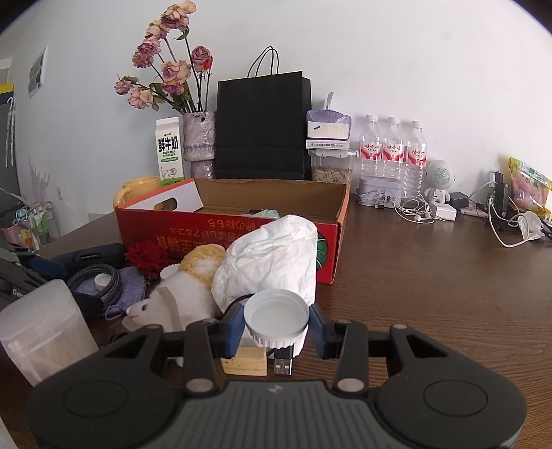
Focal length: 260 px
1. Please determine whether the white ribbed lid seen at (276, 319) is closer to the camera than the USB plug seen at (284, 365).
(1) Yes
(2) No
(1)
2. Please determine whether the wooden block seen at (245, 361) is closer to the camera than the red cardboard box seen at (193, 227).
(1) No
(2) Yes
(2)
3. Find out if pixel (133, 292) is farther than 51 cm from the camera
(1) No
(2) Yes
(1)
